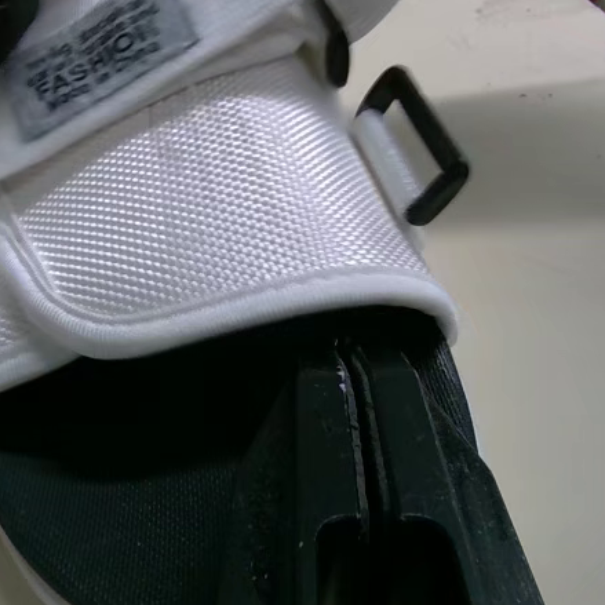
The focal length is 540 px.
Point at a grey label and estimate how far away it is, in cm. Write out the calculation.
Position in the image: (137, 31)
Edges: (13, 103), (180, 5)
Apparent size = sqrt((180 - 13)^2 + (103 - 5)^2) = 194 px
Real size: about 3.5 cm
Distance from the camera = focal length * real size / apparent size = 540 * 3.5 / 194 = 9.7 cm
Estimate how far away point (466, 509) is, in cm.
6.0
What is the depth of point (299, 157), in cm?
9.4
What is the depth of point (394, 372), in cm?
7.5
